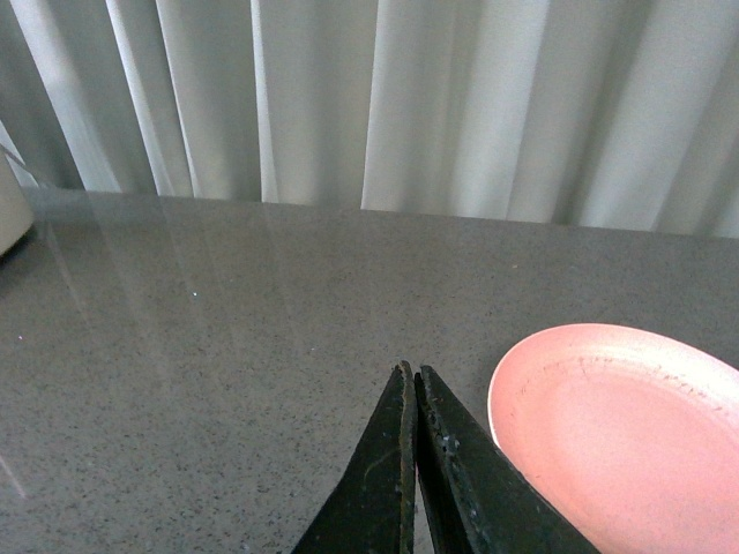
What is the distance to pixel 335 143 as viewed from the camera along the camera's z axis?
63.7 cm

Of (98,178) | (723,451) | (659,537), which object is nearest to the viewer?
(659,537)

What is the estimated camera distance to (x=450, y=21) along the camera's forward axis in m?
0.526

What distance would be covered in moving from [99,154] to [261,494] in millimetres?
615

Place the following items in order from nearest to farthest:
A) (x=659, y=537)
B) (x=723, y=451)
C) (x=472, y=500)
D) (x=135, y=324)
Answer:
(x=472, y=500) < (x=659, y=537) < (x=723, y=451) < (x=135, y=324)

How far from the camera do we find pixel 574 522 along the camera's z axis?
0.954 feet

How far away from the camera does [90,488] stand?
0.314m

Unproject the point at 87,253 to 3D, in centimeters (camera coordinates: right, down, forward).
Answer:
(-36.1, -3.9, 58.6)

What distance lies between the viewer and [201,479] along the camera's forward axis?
0.318 m

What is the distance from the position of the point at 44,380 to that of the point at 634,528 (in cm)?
47.0

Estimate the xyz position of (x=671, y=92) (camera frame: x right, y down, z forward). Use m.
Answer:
(0.345, -0.218, 0.520)

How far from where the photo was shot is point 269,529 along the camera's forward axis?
289 millimetres

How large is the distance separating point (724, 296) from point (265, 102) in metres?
0.584

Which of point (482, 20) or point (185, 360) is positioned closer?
point (185, 360)

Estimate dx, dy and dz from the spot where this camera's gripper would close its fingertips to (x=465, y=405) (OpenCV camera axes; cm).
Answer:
(7.0, 7.8, 27.2)

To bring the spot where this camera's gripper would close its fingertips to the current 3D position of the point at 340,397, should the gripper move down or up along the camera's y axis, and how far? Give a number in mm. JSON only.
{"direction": "down", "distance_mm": 73}

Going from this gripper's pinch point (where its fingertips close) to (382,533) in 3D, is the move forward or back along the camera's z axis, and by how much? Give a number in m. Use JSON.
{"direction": "back", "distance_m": 0.044}

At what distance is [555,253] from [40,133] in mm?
790

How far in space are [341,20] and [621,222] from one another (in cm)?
45.1

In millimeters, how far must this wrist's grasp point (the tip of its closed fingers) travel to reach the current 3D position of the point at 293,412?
288

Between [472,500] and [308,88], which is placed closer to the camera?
[472,500]

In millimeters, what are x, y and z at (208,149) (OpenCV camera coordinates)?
(-229, -192, 657)

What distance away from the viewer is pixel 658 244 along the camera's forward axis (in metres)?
0.609

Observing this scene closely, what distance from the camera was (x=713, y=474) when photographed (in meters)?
0.320

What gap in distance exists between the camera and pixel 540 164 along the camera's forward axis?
59.7 centimetres

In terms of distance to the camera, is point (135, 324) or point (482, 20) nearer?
point (135, 324)

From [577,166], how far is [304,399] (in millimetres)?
474
